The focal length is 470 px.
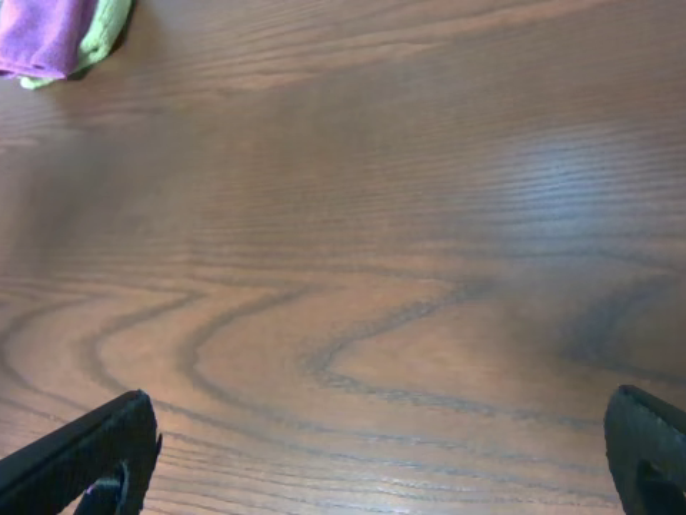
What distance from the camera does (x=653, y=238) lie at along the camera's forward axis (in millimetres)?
209

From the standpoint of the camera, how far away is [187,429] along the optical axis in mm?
281

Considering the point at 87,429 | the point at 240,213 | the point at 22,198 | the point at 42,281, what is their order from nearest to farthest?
1. the point at 87,429
2. the point at 240,213
3. the point at 42,281
4. the point at 22,198

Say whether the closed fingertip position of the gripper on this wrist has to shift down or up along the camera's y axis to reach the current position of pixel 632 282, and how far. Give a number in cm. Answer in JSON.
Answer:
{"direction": "up", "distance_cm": 2.3}

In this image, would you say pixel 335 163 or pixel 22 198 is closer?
pixel 335 163

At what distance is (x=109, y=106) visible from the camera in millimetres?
478

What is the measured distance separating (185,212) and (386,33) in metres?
0.203

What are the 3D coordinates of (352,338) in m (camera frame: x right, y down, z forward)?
(0.006, 0.045, 0.257)

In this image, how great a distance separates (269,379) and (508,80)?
230 mm

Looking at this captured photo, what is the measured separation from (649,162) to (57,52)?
1.846ft

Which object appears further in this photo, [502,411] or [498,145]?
[498,145]

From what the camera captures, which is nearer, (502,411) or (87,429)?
(87,429)

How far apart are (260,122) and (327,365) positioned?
0.672ft

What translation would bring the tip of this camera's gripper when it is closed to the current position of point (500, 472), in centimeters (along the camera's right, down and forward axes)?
(6.4, 6.0, 10.5)

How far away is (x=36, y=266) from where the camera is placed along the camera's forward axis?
16.47 inches

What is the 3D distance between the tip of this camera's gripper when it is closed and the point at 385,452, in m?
0.144

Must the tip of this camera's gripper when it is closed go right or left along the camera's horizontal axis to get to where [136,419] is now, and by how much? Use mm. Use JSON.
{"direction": "left", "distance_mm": 46}

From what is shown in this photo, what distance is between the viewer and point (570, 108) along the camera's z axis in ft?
0.834

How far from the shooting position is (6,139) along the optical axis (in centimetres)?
54.8

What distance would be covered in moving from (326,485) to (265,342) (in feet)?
0.292

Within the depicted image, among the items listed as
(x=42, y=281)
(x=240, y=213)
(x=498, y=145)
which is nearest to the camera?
(x=498, y=145)

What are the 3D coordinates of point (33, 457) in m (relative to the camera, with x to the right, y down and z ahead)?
(-0.045, 0.029, 0.070)

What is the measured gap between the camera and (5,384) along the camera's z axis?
1.221 feet

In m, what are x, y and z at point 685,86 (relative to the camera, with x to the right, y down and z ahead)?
(0.179, -0.090, 0.229)

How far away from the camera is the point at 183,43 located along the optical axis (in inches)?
18.37

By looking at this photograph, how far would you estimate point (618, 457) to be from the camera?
0.088m

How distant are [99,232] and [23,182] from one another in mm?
162
